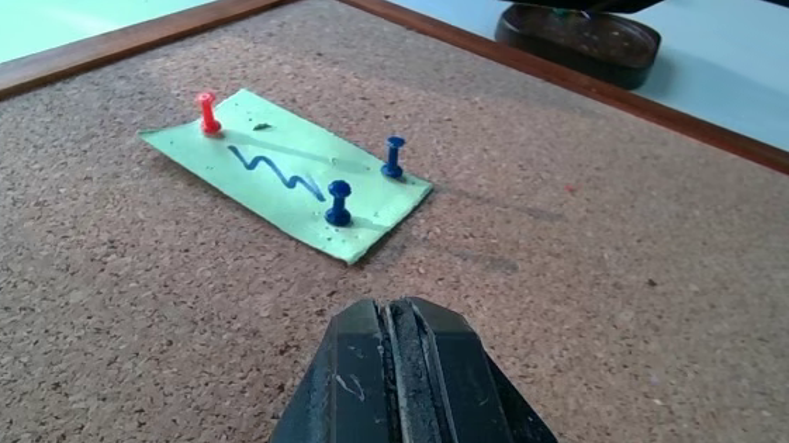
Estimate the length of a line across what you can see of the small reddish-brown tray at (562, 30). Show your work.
Physical size ≈ 8.8 cm
Opposite edges: (506, 10), (653, 63)
Apparent size = √((653 − 506)² + (63 − 10)²) = 156 px
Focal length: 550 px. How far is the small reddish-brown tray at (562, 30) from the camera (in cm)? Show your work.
Distance = focal length × physical size / apparent size = 550 × 8.8 / 156 = 31.0 cm
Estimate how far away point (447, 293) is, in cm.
15.1
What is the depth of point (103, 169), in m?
0.17
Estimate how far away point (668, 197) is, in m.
0.20
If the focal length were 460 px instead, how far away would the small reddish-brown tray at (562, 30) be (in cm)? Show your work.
Distance = focal length × physical size / apparent size = 460 × 8.8 / 156 = 25.9 cm
